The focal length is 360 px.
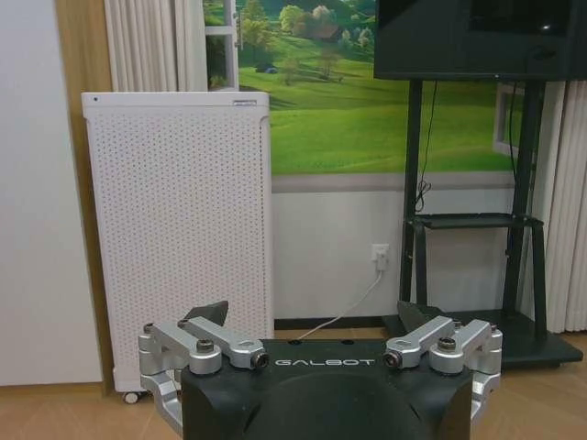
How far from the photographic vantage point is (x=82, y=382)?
1328 mm

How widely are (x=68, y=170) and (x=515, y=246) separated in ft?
5.90

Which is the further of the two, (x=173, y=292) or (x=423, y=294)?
(x=423, y=294)

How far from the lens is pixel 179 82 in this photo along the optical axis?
1.38 m

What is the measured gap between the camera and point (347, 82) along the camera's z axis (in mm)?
1562

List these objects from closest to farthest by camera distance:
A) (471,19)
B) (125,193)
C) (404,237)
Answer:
(125,193)
(471,19)
(404,237)

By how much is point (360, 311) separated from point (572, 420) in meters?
0.87

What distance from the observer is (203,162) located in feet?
3.60

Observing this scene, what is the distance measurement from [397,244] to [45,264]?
1413 millimetres

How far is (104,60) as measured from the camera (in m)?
1.29

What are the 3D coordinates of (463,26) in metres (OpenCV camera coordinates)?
(0.612, -0.727, 1.303)

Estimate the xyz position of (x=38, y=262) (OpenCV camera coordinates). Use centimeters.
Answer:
(-82.8, 12.1, 114.8)

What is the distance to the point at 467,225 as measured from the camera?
1.42 m

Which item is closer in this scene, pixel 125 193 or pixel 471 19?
pixel 125 193

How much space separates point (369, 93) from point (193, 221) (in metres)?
0.96

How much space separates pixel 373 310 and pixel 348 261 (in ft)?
0.94

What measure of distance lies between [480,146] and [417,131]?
376mm

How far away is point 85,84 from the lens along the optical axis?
3.809 feet

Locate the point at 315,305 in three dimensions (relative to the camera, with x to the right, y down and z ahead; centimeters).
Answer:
(9.9, 39.4, 176.5)

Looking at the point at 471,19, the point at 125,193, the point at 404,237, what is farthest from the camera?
the point at 404,237

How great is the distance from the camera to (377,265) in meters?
1.72

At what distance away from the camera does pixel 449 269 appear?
5.767ft

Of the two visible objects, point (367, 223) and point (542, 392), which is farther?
point (367, 223)
